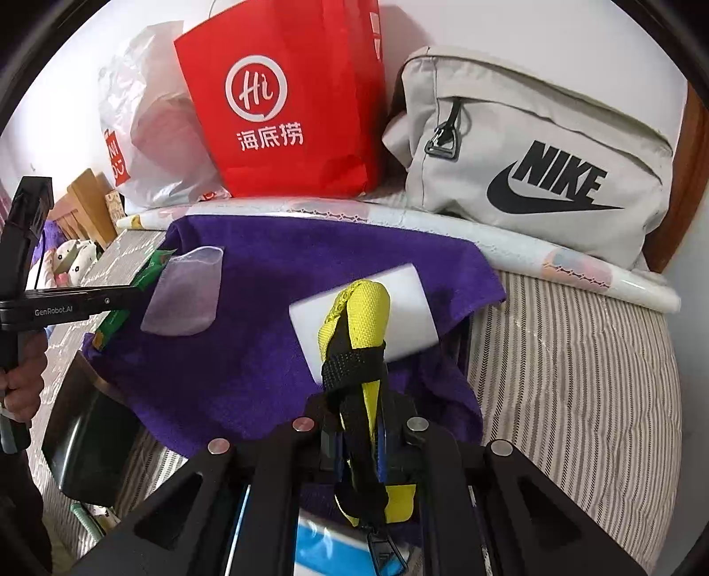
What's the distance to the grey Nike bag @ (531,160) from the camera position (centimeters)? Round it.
18
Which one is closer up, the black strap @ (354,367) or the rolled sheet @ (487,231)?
black strap
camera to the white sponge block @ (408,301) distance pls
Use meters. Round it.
0.17
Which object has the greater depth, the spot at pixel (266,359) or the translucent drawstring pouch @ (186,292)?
translucent drawstring pouch @ (186,292)
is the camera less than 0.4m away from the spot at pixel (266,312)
yes
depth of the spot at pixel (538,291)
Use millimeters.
216
